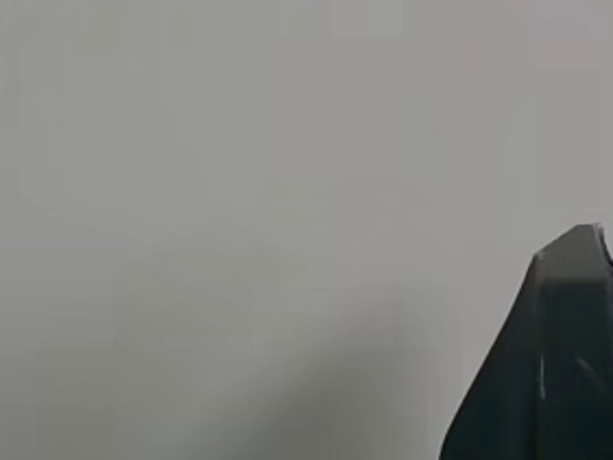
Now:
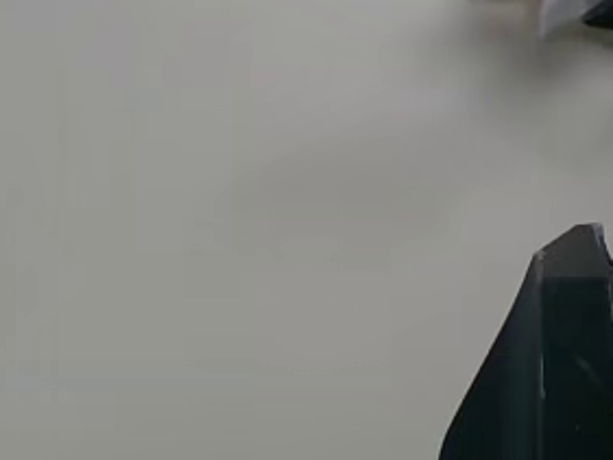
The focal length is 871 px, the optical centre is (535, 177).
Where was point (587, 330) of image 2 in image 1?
on the gripper
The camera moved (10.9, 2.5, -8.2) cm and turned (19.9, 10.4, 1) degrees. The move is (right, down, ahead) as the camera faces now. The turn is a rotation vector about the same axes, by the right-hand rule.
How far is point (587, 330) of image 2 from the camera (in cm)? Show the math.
In image 1: it moves with the camera, so can't triangulate
Depth by eye ≈ 7.2 cm
